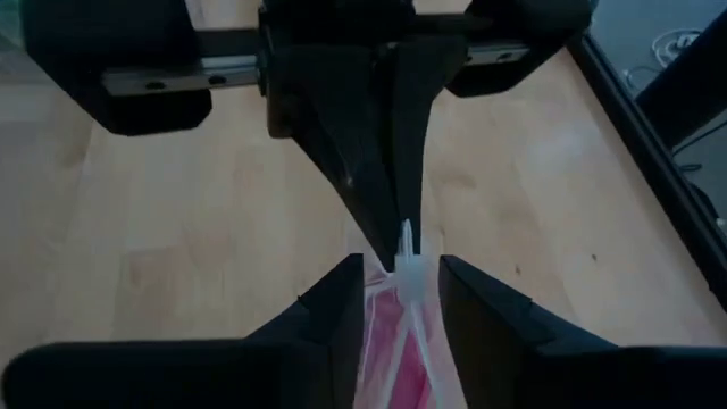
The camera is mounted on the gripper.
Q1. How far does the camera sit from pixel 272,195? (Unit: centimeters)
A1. 31.8 cm.

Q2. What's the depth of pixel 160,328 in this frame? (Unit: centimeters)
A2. 26.1 cm.

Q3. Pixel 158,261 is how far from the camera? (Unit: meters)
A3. 0.284 m.

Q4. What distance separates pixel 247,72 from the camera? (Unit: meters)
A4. 0.134 m.

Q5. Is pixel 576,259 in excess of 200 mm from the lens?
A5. Yes.

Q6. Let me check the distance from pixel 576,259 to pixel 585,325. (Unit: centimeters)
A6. 5.5 cm.

